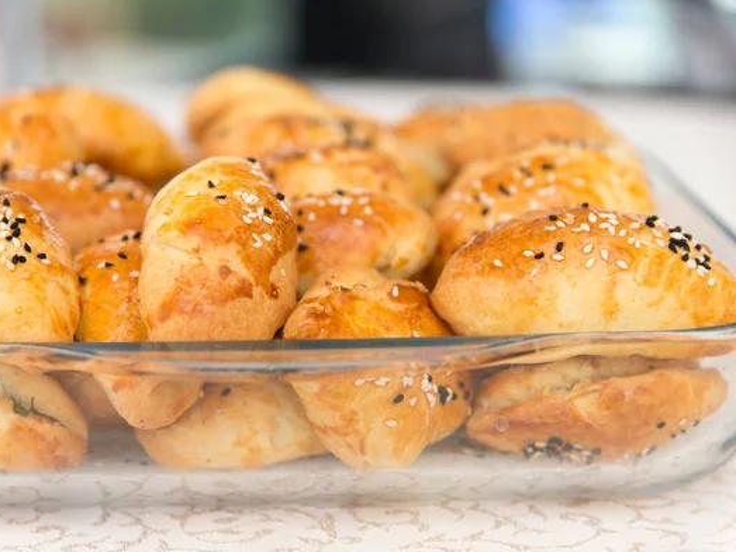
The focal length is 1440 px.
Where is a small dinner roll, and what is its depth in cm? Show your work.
Pixel: (593, 407)
Endpoints: (469, 418), (725, 393)
Span in pixels = √((725 − 469)² + (418 − 393)²) = 257 px
True span ≈ 8.0 cm
Distance = focal length × true span / span in pixels = 1440 × 8.0 / 257 = 44.8 cm
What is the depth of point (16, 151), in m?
0.59
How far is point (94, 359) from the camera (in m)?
0.42
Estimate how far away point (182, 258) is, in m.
0.46
